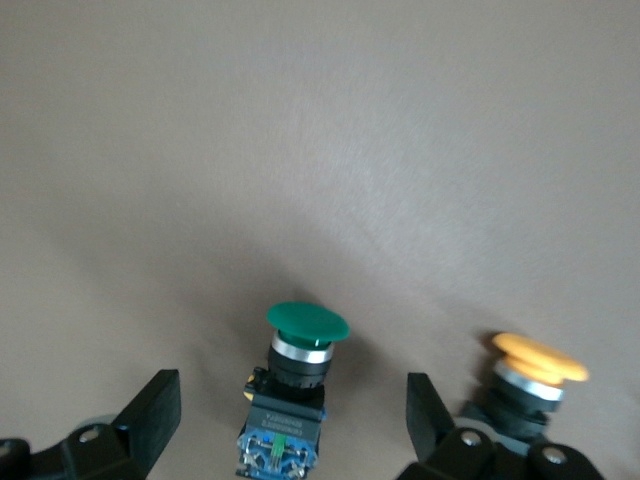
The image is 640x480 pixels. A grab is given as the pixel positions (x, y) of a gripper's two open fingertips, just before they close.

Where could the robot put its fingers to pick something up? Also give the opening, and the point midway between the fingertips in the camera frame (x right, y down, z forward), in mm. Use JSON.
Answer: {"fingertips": [[488, 459], [528, 296]], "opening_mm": 84, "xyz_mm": [92, 68, 189]}

